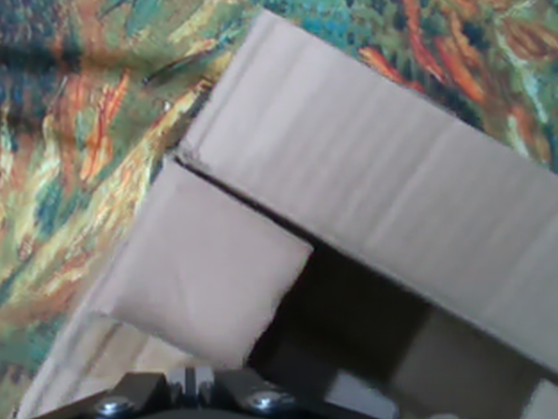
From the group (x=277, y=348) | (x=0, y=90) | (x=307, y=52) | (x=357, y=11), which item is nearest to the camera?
(x=307, y=52)

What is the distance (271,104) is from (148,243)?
0.06m

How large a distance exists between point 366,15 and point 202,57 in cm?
8.6

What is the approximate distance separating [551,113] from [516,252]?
0.585 ft

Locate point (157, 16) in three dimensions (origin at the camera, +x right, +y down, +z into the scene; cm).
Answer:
(-6.0, -9.6, 39.3)

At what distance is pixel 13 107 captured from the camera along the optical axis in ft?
1.23

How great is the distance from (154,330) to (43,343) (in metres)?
0.16

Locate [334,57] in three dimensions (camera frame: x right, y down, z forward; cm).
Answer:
(1.7, -4.8, 25.4)

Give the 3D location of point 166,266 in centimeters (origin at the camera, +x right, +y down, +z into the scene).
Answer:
(-3.6, 1.9, 26.0)

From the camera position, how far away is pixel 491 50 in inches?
16.36

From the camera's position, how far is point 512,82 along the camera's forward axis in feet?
1.37

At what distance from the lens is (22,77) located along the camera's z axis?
1.234 feet

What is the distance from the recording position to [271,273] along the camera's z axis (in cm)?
26.2

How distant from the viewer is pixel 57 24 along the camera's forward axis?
387mm

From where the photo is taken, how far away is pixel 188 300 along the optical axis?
10.23 inches

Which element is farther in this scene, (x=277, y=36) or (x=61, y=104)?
(x=61, y=104)

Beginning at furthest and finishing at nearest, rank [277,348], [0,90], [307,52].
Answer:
1. [0,90]
2. [277,348]
3. [307,52]

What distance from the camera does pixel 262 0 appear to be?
400 mm

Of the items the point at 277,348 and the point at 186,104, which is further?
the point at 186,104

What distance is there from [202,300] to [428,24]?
0.717ft

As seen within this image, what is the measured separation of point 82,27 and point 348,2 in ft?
0.44

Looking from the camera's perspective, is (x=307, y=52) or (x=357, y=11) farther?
(x=357, y=11)

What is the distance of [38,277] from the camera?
39.6 centimetres
